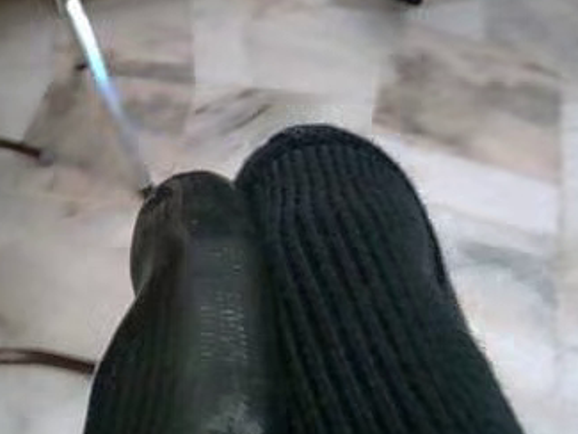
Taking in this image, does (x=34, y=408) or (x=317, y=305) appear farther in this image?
(x=34, y=408)

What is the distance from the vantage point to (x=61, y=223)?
3.645ft

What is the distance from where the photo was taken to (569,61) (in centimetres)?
133.7

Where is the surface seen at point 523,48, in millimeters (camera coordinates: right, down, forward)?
(431, -313, 1367)

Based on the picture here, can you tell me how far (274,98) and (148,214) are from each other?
4.016ft

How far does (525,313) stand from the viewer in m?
0.985

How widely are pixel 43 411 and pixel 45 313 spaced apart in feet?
0.493

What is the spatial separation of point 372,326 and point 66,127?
1.275m

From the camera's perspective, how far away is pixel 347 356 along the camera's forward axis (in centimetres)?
6.6

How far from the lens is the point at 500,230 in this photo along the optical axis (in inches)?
42.39

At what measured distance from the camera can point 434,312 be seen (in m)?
0.069

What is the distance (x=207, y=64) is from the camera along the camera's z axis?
1.378 metres

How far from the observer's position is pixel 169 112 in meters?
1.283

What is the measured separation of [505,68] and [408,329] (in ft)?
4.413

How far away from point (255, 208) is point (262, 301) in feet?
0.053

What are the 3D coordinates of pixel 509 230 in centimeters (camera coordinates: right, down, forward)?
(31.2, 1.7, 107.6)

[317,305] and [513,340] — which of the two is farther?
[513,340]

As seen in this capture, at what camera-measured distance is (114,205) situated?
3.713 feet

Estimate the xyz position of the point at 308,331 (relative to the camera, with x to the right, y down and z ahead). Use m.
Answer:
(0.002, 0.011, 0.069)
